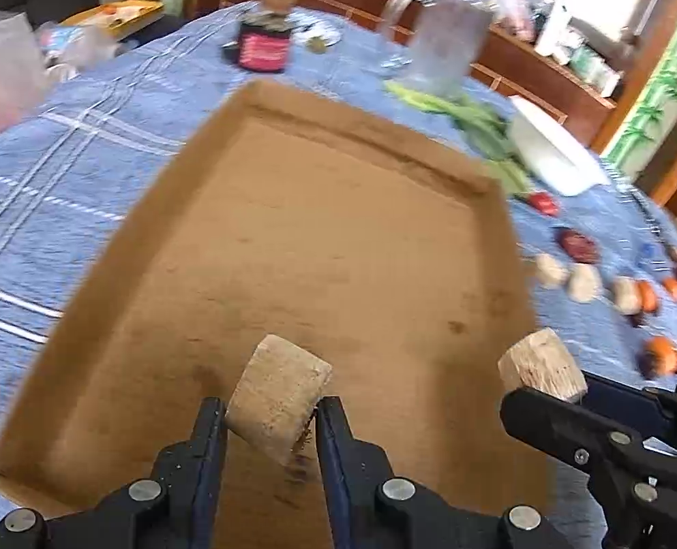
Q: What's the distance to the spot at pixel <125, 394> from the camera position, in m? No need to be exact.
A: 0.15 m
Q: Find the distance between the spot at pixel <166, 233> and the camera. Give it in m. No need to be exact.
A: 0.20 m
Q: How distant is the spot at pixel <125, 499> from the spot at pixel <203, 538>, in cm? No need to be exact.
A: 2 cm
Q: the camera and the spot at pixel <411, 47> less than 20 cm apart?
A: No
